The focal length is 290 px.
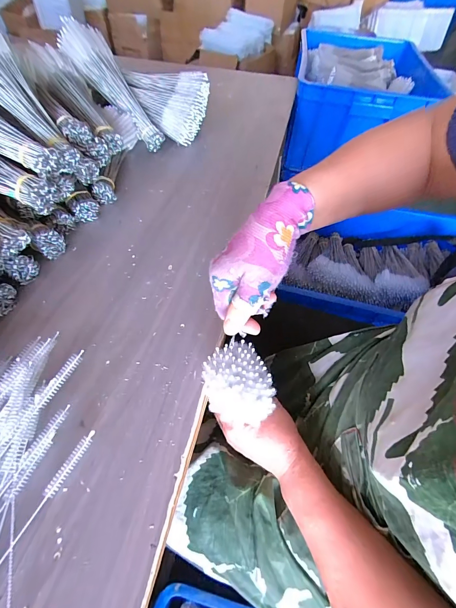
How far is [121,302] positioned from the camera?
0.368 metres

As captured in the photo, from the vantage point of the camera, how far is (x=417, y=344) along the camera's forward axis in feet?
0.740

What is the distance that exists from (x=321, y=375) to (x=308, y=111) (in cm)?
71.2

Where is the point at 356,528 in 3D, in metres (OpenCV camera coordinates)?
(0.110, 0.192, 0.250)

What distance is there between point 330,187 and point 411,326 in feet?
0.455

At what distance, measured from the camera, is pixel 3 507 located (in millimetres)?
234

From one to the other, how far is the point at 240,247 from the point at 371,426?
180 millimetres

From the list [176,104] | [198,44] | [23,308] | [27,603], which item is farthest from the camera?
[198,44]

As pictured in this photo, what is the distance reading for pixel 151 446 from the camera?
270mm

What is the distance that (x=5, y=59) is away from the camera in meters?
0.408

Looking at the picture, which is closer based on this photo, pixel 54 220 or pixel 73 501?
pixel 73 501

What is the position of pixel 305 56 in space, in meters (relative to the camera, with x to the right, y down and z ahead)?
(0.244, -0.773, 0.910)

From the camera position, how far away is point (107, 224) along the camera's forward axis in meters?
0.462

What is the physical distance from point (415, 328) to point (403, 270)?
64.3 cm

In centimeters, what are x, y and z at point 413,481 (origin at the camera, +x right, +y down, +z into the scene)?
(9.2, 8.8, 14.5)

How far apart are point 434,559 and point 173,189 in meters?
0.539

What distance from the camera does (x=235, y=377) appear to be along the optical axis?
29.0 cm

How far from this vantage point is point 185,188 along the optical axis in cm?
51.9

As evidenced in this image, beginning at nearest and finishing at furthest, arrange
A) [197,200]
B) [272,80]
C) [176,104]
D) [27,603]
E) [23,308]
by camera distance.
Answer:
1. [27,603]
2. [23,308]
3. [197,200]
4. [176,104]
5. [272,80]

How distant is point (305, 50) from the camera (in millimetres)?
932

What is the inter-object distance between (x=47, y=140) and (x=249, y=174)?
0.344 m

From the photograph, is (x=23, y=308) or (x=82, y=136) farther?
(x=82, y=136)

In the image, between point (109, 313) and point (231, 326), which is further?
point (109, 313)
